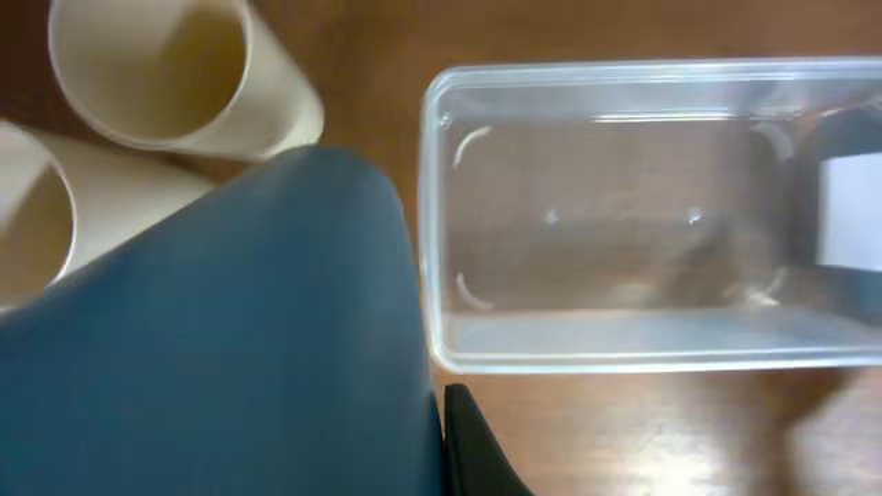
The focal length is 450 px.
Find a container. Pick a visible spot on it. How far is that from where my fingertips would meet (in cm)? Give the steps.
Where the fingertips would meet: pixel (437, 407), depth ≈ 9.5 cm
Container: pixel (620, 179), depth ≈ 36.3 cm
Forward = object depth − fingertip depth = 36.3 − 9.5 = 26.8 cm
Right of the fingertips ≈ 14.7 cm
Down from the fingertips ≈ -9.0 cm
Straight-line distance = √(forward² + right² + down²) = √(26.8² + 14.7² + (-9.0)²) = 31.9 cm
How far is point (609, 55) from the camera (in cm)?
35.4
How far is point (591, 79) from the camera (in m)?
0.274
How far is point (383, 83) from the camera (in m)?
0.357
